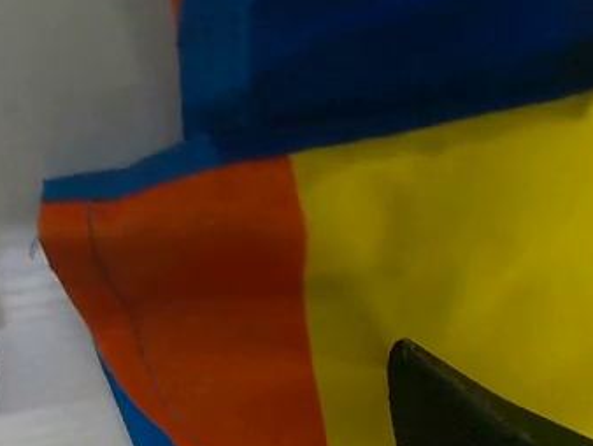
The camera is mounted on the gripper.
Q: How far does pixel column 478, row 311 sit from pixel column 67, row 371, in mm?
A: Approximately 101 mm.
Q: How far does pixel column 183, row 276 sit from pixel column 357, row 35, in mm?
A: Approximately 62 mm.
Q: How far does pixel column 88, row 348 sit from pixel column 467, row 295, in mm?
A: Approximately 91 mm.
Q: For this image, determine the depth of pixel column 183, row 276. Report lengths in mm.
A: It's roughly 149 mm from the lens.
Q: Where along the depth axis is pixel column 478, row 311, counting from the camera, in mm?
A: I'd say 169 mm.
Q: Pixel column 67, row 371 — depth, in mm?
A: Its depth is about 163 mm.
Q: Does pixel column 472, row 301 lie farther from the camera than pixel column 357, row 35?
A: Yes
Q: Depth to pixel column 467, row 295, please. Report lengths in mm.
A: The camera is 167 mm from pixel column 467, row 295.
